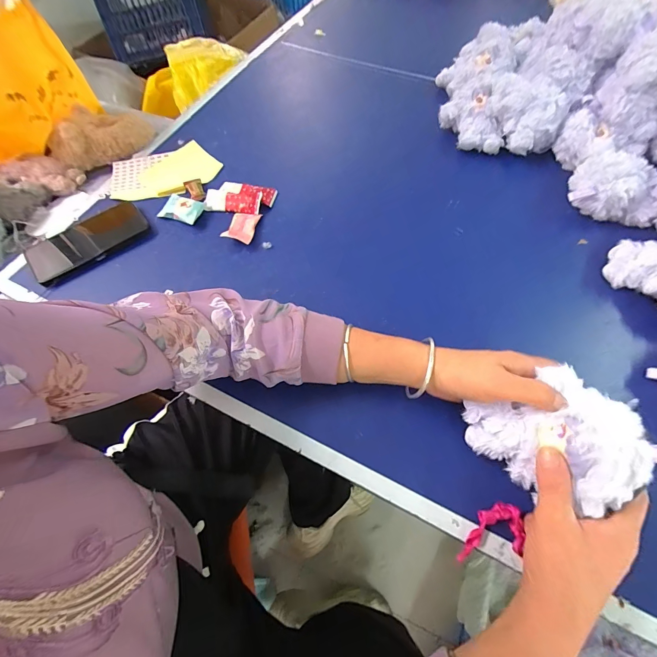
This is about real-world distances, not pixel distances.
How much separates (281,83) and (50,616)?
32.69 inches

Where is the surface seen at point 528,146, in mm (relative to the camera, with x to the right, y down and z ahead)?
(324, -295, 548)

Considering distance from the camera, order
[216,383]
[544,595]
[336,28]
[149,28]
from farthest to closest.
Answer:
[149,28], [336,28], [216,383], [544,595]

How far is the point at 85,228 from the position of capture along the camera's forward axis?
2.261ft

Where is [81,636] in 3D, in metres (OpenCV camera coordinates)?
(-0.152, 0.189, 0.208)

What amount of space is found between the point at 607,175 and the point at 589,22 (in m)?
0.288

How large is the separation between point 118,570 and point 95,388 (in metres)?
0.134

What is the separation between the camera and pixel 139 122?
62.6cm

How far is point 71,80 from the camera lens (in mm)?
565

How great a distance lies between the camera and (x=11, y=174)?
0.547 meters

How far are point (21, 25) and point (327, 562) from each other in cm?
108.9

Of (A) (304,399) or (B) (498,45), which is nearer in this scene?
(A) (304,399)

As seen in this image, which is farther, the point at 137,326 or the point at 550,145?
the point at 550,145

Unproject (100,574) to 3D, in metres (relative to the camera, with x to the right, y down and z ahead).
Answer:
(-0.156, 0.168, 0.231)

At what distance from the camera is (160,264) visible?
1.656 ft

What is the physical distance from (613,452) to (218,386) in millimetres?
374

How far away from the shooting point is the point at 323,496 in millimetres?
689

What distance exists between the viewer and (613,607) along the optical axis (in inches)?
11.76

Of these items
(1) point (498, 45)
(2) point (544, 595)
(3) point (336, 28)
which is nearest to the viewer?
(2) point (544, 595)

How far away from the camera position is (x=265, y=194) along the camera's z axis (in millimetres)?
541

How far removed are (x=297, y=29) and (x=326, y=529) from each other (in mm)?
1138

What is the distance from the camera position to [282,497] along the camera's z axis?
832mm
